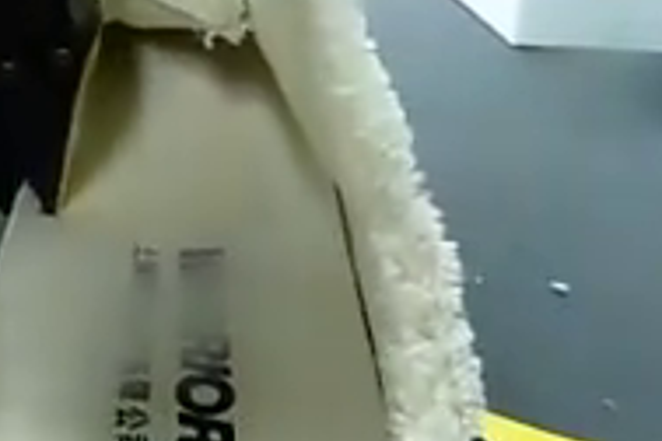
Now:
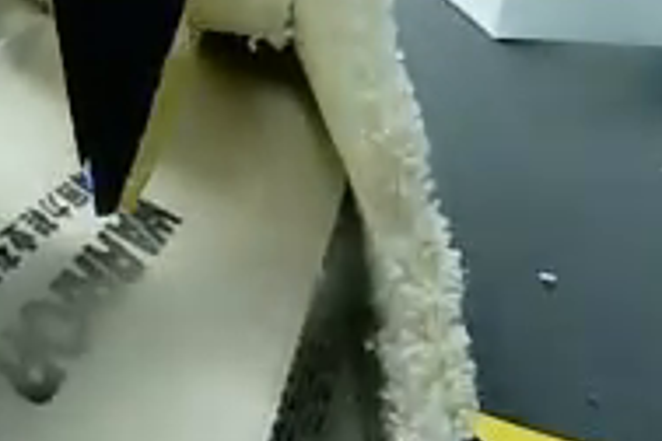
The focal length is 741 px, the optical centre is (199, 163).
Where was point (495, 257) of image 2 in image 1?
[506, 264]
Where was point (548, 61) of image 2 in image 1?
[567, 68]
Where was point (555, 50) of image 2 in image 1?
[573, 57]
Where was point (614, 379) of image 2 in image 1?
[626, 386]
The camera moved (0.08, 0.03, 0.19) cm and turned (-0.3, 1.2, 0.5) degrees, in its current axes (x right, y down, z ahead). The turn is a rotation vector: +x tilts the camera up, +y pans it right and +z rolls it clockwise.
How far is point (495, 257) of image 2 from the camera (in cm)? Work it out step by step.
Same point in image 1: (506, 264)
Lens distortion: too large to triangulate
Depth by eye ≈ 18.5 cm
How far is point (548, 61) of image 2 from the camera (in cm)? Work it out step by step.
Same point in image 1: (567, 68)
Lens distortion: too large to triangulate
Depth by eye ≈ 30.4 cm
